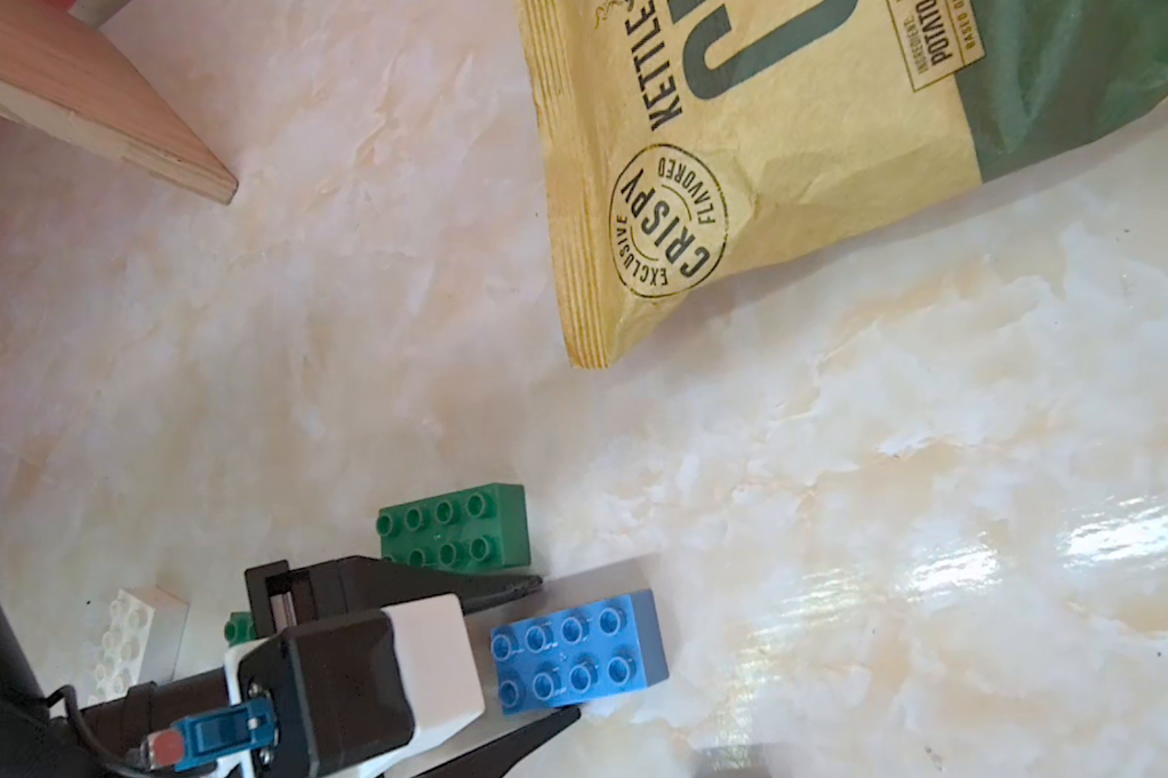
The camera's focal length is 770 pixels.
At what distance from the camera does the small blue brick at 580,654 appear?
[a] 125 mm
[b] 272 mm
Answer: b
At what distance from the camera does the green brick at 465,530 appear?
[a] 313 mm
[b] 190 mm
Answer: a
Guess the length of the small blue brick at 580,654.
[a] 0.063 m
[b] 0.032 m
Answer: a
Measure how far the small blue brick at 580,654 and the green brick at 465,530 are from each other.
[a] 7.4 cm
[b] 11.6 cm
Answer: a
